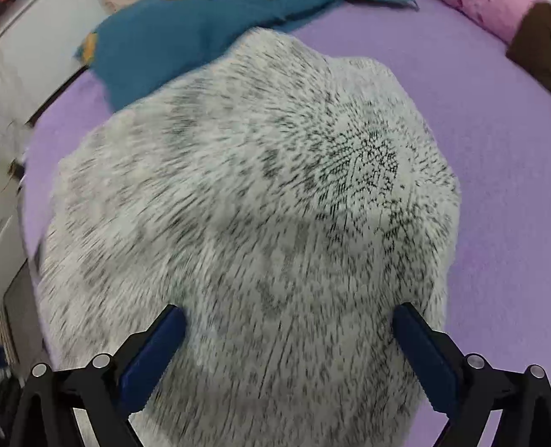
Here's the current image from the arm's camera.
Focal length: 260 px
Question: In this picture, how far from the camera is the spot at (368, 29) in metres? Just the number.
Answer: 0.364

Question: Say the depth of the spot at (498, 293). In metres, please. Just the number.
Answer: 0.180

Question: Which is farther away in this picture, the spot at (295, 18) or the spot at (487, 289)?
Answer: spot at (295, 18)

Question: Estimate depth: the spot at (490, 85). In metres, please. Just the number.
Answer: 0.282

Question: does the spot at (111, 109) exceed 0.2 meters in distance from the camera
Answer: Yes.

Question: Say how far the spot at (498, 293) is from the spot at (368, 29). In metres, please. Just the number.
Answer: 0.475

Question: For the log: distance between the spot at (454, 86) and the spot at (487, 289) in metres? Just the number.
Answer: 0.302

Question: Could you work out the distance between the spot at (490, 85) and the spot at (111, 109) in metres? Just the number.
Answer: 0.649

